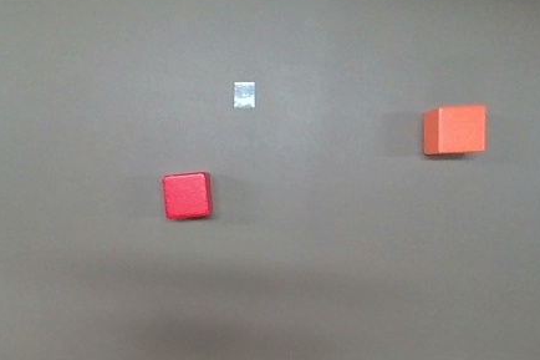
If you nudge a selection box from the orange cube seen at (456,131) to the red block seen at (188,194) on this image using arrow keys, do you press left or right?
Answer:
left
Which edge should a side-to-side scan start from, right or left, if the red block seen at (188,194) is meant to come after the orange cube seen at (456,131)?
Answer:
right
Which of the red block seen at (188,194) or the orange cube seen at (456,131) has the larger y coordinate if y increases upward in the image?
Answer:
the orange cube
